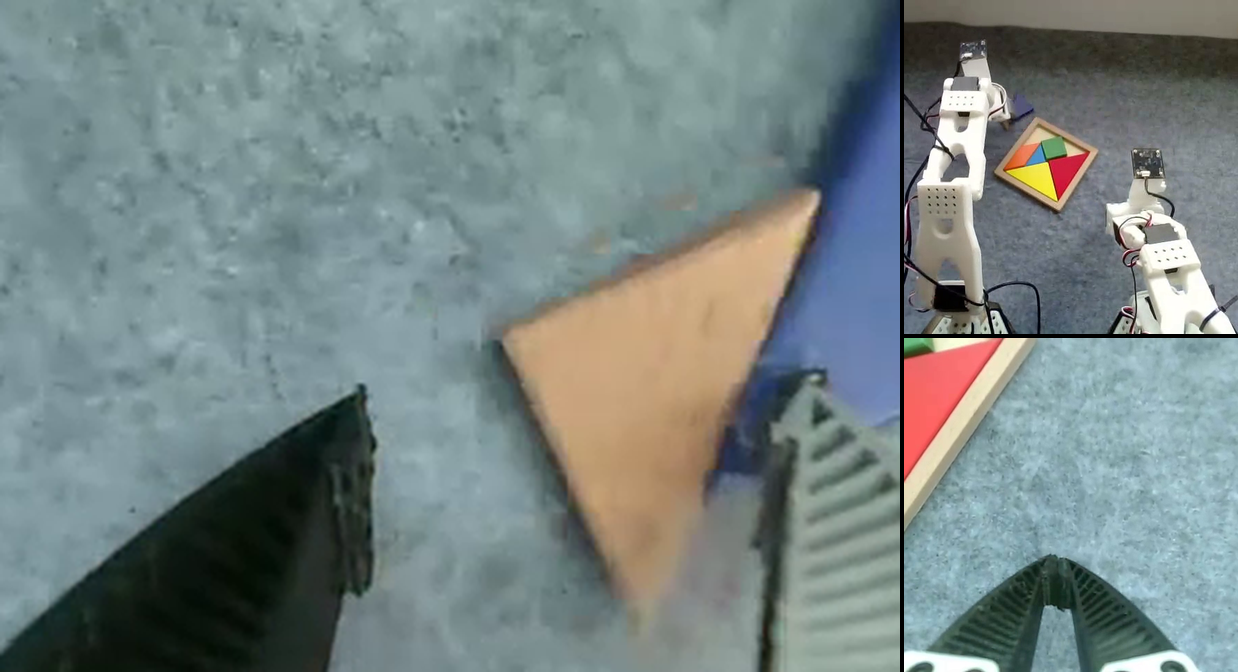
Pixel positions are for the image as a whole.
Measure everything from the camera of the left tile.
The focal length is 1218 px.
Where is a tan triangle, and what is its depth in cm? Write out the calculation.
Location: (668, 376)
Edges: (509, 323), (733, 409)
Size in the image = √((733 − 509)² + (409 − 323)²) = 240 px
Real size ≈ 2.5 cm
Distance = focal length × real size ÷ size in the image = 1218 × 2.5 ÷ 240 = 12.7 cm
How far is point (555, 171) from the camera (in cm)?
12.7
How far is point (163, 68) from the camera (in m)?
0.123
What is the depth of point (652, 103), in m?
0.126
